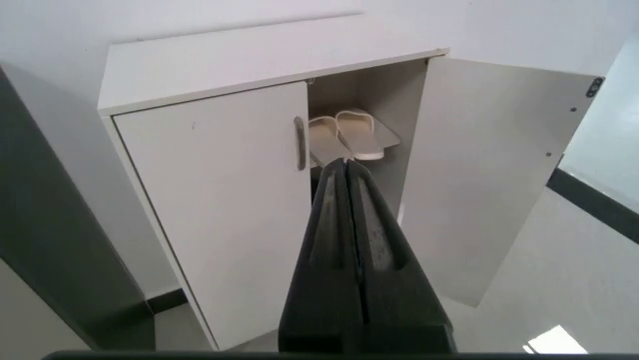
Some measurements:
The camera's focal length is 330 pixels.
Question: The spot at pixel (480, 89) — depth?
Answer: ~514 mm

Question: distance from camera to the spot at pixel (381, 55)?
Answer: ~469 mm

Question: checking depth order, the spot at pixel (469, 51) or the spot at pixel (89, 286) nearer the camera?
Answer: The spot at pixel (89, 286)

